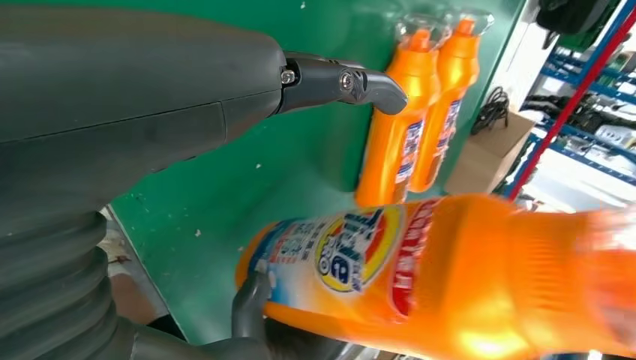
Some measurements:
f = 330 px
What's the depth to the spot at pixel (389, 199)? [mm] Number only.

518

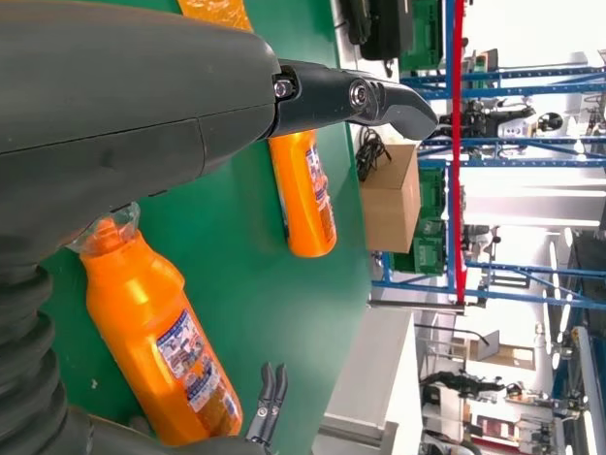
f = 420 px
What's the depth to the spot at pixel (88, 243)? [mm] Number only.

337

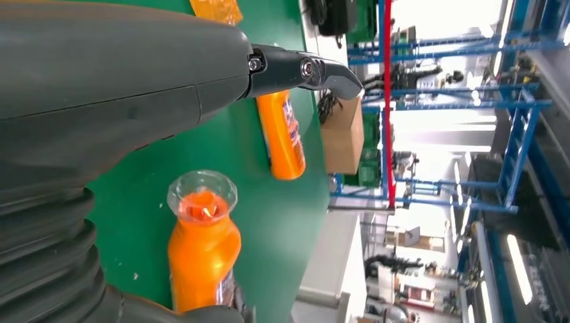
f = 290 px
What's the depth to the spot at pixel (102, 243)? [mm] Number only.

339

